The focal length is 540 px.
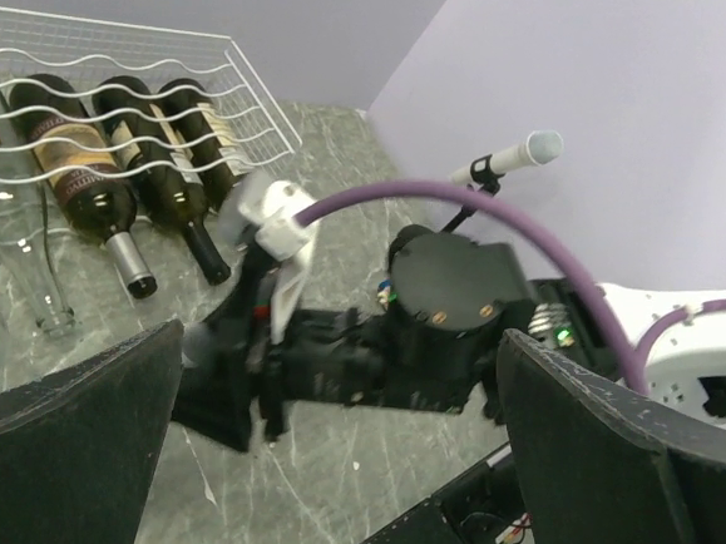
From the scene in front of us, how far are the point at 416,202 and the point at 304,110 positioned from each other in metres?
0.277

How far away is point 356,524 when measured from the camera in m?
0.590

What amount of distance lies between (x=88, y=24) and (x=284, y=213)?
59.3 centimetres

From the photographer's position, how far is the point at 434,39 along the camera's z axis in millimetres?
1024

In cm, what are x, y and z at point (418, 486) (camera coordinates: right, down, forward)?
(6.8, 26.4, 66.4)

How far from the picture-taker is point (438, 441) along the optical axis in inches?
28.51

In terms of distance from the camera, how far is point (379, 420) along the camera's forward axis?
69.2 cm

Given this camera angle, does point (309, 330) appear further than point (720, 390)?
No

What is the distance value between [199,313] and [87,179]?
191 mm

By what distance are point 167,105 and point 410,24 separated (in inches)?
20.25

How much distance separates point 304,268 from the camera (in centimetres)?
27.4

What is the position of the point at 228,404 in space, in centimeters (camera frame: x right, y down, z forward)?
(-7.9, 7.8, 31.7)

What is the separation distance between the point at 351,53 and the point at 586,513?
1.001 m

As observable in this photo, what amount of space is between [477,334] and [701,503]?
18.8 cm

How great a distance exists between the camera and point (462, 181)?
89.9 centimetres

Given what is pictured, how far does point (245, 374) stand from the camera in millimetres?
297

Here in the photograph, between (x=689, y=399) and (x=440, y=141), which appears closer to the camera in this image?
(x=689, y=399)

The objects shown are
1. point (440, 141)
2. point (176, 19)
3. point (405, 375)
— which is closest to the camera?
point (405, 375)

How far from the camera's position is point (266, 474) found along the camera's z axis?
56.7 centimetres

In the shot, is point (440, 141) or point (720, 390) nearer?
point (720, 390)

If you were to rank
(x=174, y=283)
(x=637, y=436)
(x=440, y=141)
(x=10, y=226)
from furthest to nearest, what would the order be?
(x=440, y=141), (x=174, y=283), (x=10, y=226), (x=637, y=436)

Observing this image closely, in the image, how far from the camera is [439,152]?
105.1cm

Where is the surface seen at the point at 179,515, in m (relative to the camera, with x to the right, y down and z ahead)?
(-0.169, 0.226, 0.499)
